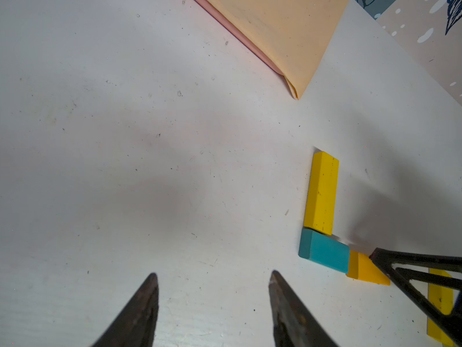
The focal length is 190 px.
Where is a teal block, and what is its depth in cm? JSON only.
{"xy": [322, 249], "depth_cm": 21.1}
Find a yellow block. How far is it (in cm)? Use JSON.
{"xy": [322, 190], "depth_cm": 22.9}
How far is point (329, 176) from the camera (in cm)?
23.7
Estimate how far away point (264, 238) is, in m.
0.204
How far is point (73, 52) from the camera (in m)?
0.167
